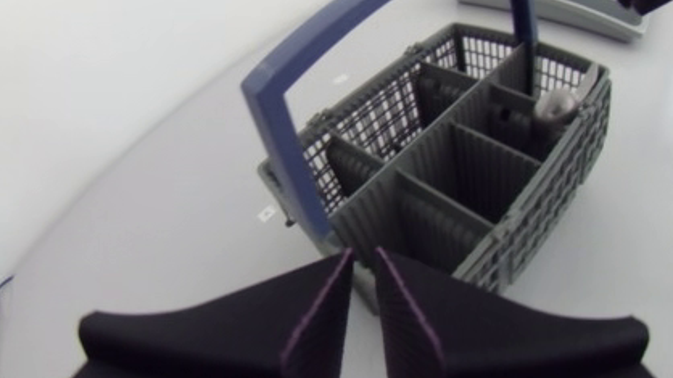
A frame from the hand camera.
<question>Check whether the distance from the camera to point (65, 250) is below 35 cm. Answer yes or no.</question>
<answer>no</answer>
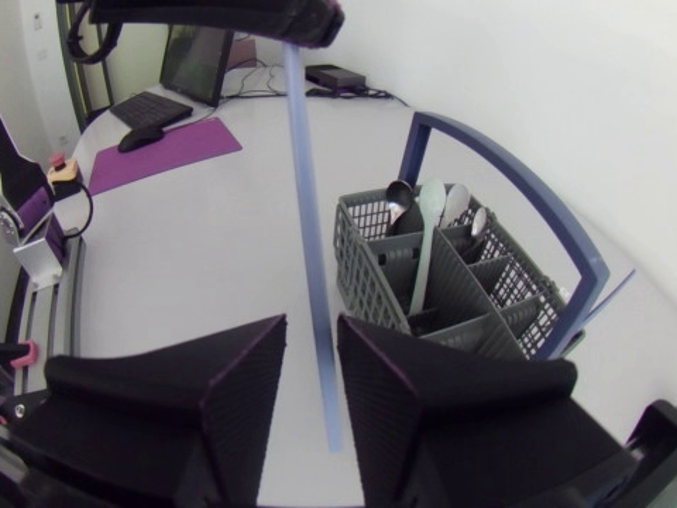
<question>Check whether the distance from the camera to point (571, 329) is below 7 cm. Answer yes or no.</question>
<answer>no</answer>
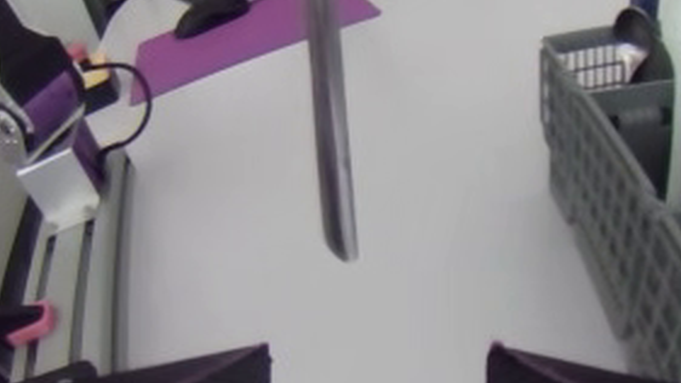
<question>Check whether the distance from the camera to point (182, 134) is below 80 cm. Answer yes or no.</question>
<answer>yes</answer>
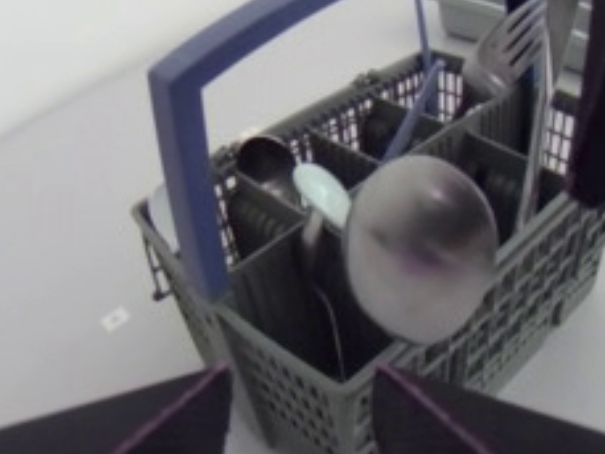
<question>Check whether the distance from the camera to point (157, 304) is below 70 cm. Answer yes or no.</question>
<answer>yes</answer>
